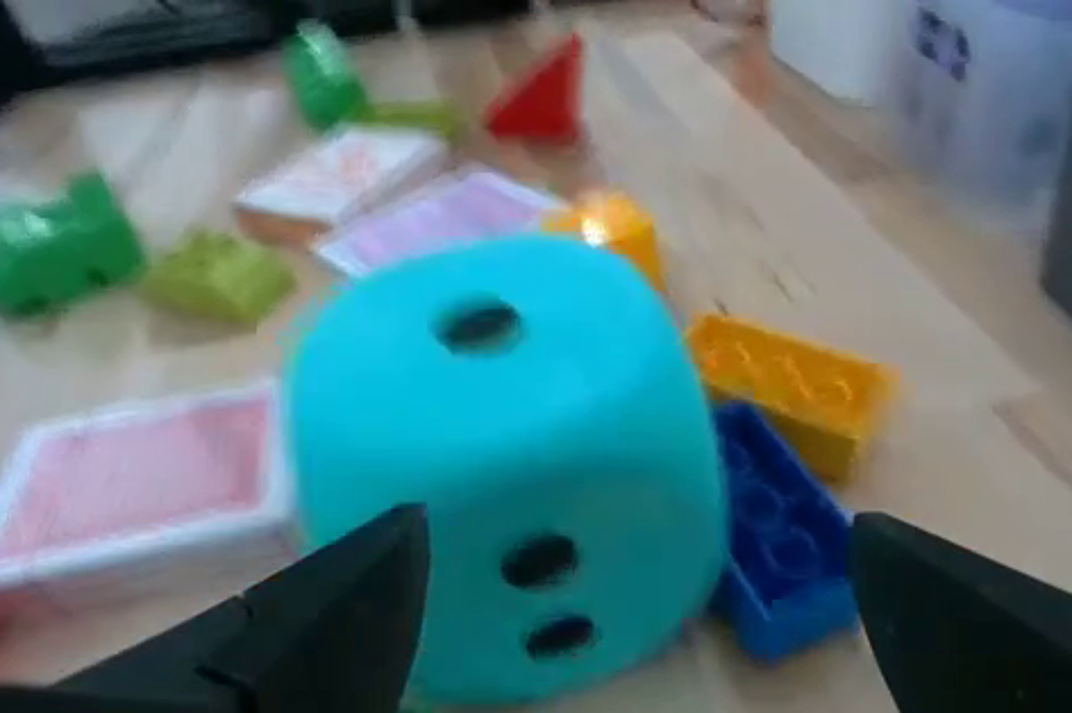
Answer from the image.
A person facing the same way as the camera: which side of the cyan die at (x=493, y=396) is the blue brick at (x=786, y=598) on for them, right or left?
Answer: right
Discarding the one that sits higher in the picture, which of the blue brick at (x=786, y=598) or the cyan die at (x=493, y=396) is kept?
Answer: the blue brick
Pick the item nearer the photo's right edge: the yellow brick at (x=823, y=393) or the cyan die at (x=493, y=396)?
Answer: the yellow brick
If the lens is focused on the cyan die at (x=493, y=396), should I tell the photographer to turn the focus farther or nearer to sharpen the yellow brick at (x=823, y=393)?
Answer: farther
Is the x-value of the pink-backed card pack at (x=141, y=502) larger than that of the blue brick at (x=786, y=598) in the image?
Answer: no
